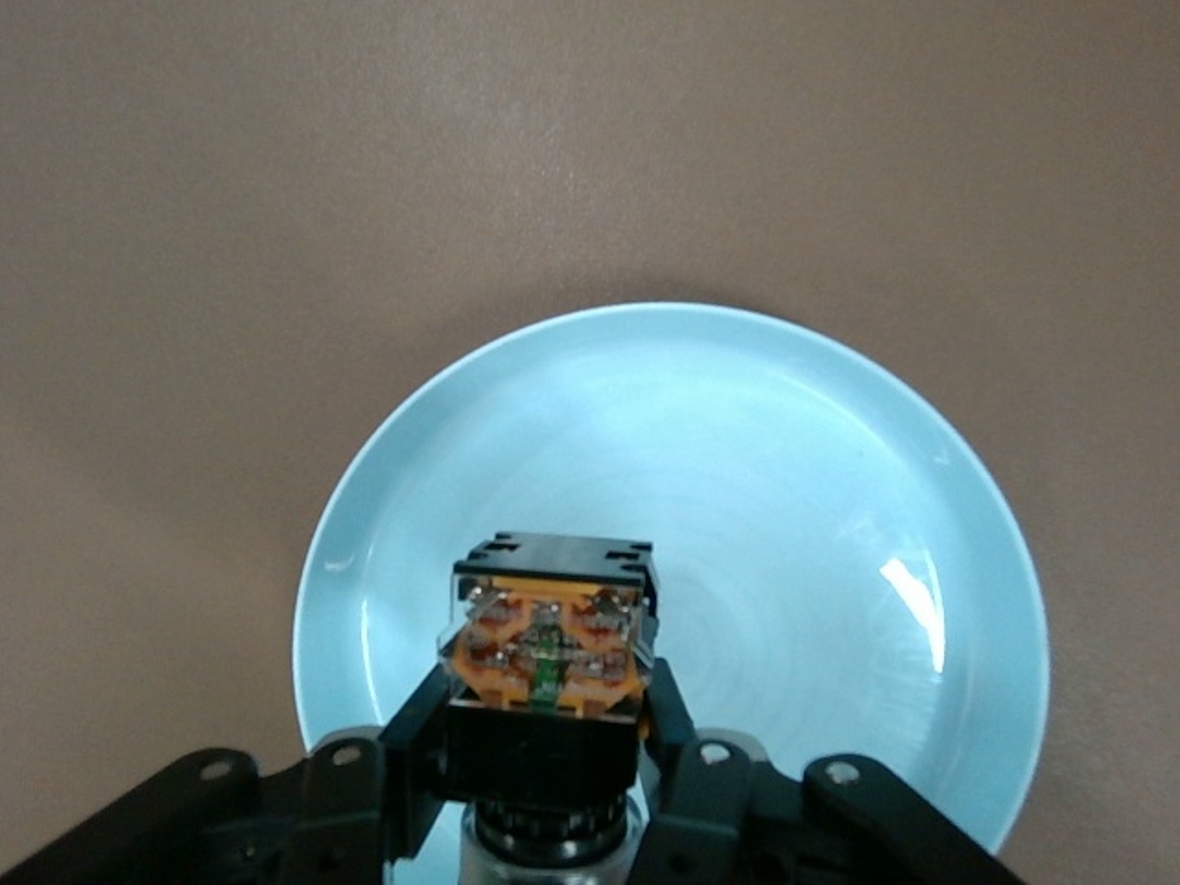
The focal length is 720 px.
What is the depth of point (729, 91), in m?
0.178
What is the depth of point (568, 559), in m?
0.138
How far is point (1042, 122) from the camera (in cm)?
17.5
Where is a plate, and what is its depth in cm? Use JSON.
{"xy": [850, 594], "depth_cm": 18.6}
